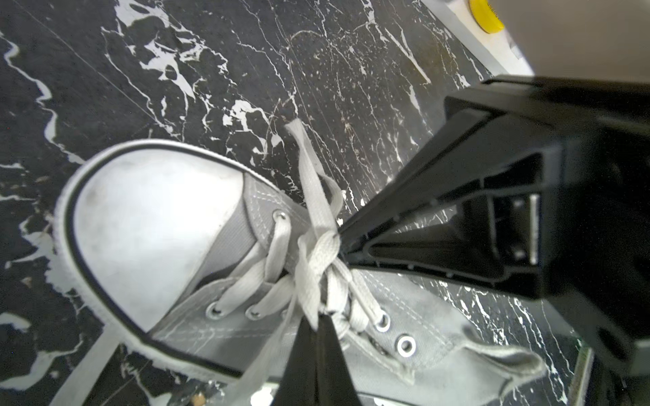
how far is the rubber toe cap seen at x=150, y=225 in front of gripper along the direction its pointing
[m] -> around 0.024 metres
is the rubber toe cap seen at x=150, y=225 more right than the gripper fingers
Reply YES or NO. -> NO
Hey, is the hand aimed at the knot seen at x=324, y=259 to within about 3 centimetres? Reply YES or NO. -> YES
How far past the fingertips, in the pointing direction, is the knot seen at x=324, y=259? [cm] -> around 1.9 centimetres
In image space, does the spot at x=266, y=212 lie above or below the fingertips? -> above
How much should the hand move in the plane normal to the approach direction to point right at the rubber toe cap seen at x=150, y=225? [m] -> 0.075 metres left, 0.031 metres up
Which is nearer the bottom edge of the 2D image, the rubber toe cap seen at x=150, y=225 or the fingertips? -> the fingertips
